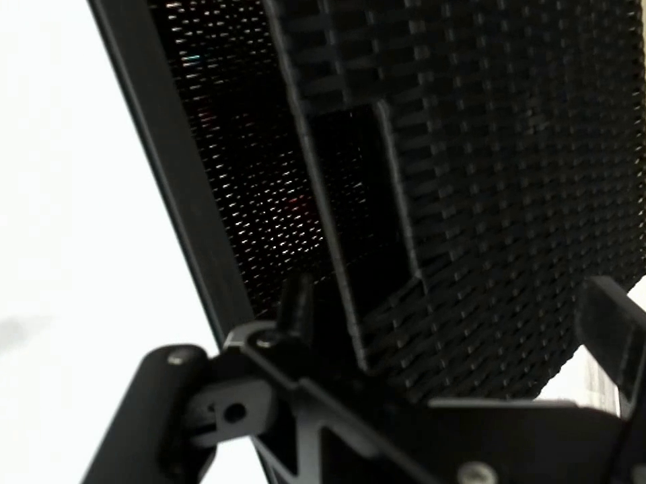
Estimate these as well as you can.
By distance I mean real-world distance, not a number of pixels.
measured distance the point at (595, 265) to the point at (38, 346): 13 inches
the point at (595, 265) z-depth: 13 inches
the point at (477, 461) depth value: 3 inches
